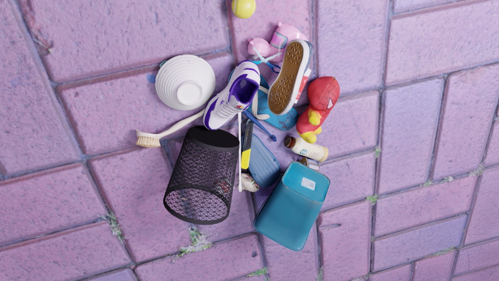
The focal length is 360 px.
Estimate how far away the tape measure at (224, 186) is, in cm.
126.9
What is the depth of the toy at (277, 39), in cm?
102.7
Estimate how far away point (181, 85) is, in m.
0.985
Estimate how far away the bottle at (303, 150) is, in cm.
124.5
